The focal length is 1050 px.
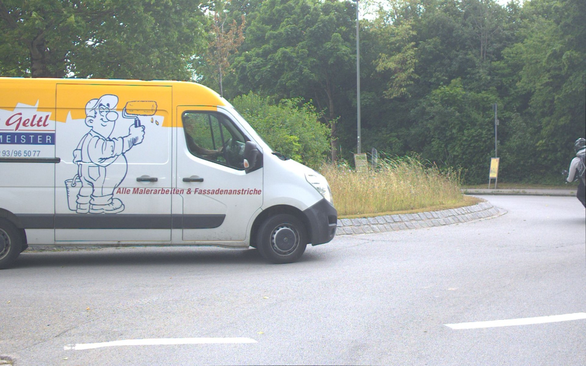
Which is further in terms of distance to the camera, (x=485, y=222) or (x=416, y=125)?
(x=416, y=125)

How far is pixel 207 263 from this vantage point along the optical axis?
13856 millimetres

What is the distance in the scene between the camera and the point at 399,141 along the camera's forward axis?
47.9m

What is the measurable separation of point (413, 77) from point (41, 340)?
38.4m

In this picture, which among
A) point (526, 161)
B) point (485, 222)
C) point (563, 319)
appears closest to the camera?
point (563, 319)

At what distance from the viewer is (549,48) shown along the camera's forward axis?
4172 centimetres

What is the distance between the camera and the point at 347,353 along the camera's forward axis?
8036mm

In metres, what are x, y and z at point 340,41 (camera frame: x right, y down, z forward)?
(2.19, -6.04, 46.19)

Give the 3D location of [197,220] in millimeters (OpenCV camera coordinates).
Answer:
(-1200, 522, 13443)

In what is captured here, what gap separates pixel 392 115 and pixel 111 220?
37.0m

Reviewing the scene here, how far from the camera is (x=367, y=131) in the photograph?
52.8m

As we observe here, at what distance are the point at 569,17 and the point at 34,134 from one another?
32123 millimetres

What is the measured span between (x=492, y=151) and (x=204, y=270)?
31769mm

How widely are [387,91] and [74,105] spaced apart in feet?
117

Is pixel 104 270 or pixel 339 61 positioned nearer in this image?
pixel 104 270

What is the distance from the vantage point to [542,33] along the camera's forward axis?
45.7 metres

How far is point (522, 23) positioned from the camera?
153 feet

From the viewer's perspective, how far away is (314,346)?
27.2ft

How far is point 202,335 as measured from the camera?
28.8 ft

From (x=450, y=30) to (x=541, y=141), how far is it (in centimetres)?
720

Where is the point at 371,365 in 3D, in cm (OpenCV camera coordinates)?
(58, 133, 749)

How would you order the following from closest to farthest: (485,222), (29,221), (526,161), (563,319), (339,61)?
(563,319) → (29,221) → (485,222) → (526,161) → (339,61)

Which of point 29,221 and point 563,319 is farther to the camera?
point 29,221
